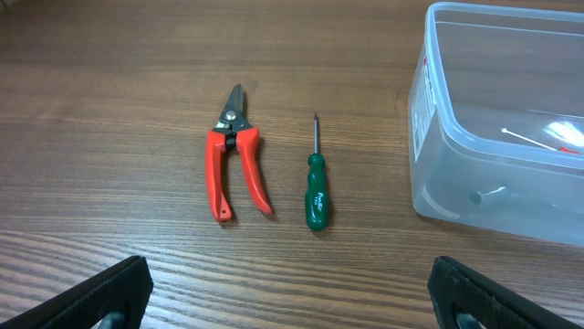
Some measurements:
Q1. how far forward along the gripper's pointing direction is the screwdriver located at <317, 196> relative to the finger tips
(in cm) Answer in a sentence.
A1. Only counting the approach direction, the screwdriver located at <317, 196> is forward of the fingertip plane by 12.9 centimeters.

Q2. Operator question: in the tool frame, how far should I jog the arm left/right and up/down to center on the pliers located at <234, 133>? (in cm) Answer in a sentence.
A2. In the gripper's own frame, pointing the fingers straight at the pliers located at <234, 133> calls for a shift of 5.6 centimeters left and 2.7 centimeters down.

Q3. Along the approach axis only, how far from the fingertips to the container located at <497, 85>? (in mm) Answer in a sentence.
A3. Moving straight along its axis, the tool tip reaches the level of the container located at <497, 85> after 242 millimeters.

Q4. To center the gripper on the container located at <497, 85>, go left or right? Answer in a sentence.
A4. To line up with the container located at <497, 85>, the gripper must shift right.

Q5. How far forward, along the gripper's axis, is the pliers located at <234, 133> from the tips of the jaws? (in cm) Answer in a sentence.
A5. To be level with the pliers located at <234, 133>, the gripper must still advance 20.1 centimeters.

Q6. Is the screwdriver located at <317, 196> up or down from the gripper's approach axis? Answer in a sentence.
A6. For pointing at the screwdriver located at <317, 196>, the required vertical shift in gripper coordinates is down.

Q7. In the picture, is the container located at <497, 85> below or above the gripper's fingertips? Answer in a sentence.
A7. In the picture, the container located at <497, 85> is above the gripper's fingertips.

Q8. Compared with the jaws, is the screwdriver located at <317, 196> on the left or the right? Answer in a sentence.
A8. To grasp the screwdriver located at <317, 196>, the jaws have to slide right.

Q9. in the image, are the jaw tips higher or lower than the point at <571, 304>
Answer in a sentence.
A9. The jaw tips are higher in the image.

